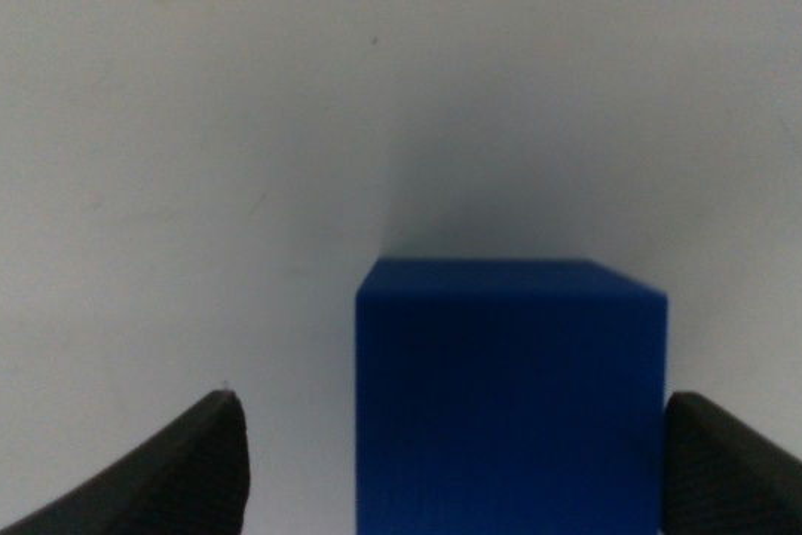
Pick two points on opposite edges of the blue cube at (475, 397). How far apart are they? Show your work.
True span ≈ 5.0 cm
Opposite edges: (357, 397), (663, 397)
Apparent span = 663 - 357 = 306 px
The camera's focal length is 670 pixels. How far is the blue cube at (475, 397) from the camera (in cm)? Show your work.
Distance = focal length × true span / apparent span = 670 × 5.0 / 306 = 10.9 cm
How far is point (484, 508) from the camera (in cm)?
11.0
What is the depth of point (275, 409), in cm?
16.1
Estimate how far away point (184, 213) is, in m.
0.158
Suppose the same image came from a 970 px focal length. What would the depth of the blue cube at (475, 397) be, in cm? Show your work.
Distance = focal length × true span / apparent span = 970 × 5.0 / 306 = 15.8 cm
